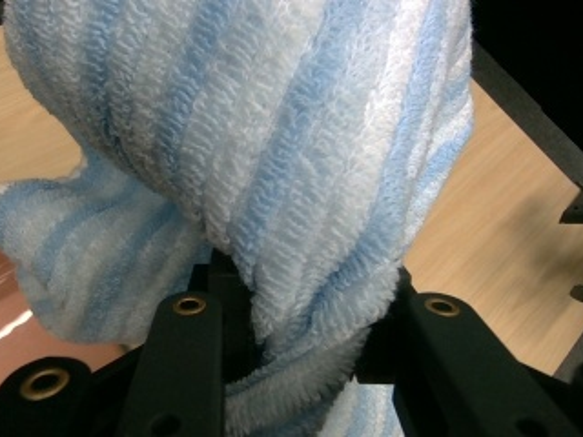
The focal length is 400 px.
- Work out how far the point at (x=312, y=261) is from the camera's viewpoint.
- 2.9 inches
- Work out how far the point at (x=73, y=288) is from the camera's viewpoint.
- 4.3 inches
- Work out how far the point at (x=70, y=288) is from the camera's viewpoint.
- 4.3 inches
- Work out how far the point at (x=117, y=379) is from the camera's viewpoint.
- 2.5 inches
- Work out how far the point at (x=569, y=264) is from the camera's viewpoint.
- 18.4 inches
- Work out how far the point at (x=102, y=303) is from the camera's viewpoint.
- 4.4 inches
